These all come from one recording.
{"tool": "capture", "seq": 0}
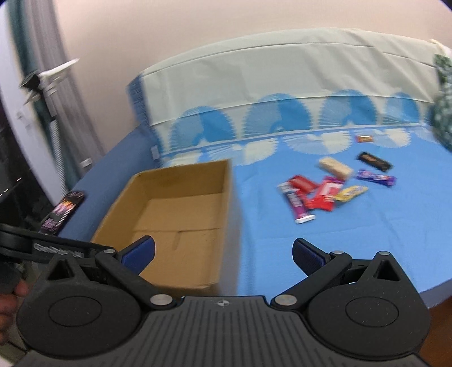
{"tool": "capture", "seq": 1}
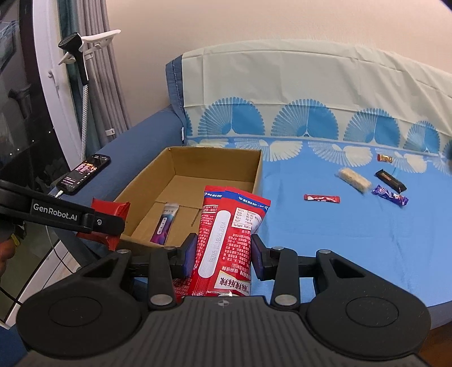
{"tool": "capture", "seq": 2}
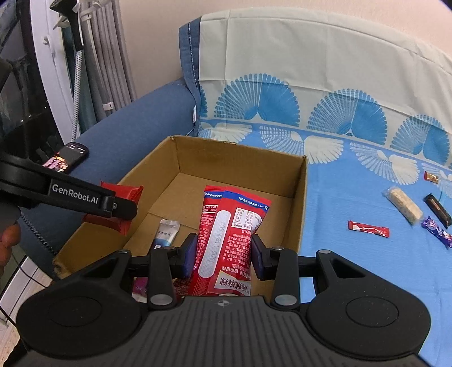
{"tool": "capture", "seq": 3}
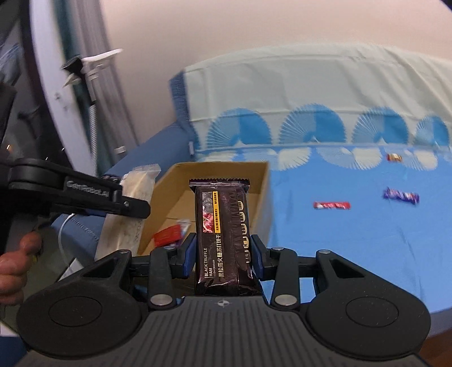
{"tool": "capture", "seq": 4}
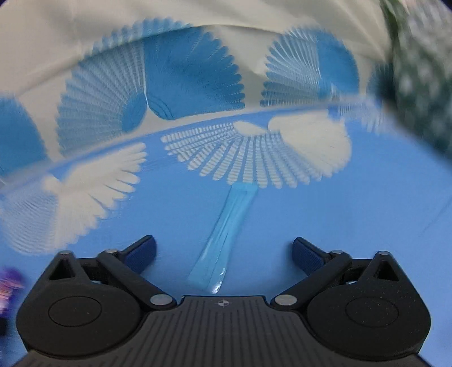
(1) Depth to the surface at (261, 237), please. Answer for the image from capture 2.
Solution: ~0.351 meters
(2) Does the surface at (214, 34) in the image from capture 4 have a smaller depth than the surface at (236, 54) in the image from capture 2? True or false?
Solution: True
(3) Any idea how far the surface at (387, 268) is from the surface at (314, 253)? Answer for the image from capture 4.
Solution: ~0.039 meters
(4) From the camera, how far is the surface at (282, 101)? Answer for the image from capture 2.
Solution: ~0.587 meters
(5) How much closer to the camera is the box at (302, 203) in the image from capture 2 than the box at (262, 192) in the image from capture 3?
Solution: 0.160 meters
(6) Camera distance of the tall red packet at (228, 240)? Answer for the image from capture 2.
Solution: ~0.133 meters
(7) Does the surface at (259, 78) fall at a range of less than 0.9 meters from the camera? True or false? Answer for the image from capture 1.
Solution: True
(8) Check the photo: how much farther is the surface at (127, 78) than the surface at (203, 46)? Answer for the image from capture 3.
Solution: ~0.188 meters
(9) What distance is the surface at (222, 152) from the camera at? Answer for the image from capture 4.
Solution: ~0.230 meters
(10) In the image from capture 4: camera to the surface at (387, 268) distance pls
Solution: ~0.068 meters
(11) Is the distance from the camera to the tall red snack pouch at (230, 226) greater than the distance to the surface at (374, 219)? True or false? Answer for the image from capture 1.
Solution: False
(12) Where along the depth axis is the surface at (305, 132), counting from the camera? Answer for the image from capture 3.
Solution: ~0.756 meters
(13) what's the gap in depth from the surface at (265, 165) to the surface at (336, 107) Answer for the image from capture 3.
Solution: ~0.140 meters
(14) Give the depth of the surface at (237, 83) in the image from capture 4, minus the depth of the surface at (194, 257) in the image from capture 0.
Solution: -0.155 meters
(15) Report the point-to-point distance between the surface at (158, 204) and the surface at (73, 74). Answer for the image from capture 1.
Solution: ~0.866 meters
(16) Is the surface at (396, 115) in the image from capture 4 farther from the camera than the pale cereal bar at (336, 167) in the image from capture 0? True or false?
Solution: False
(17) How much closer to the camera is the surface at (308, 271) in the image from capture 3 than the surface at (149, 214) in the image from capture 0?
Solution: 0.478 meters
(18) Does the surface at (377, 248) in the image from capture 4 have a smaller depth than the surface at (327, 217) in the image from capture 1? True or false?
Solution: True
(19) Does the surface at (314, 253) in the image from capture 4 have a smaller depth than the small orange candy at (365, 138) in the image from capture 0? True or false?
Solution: True
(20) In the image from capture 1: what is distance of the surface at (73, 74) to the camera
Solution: ~0.739 meters
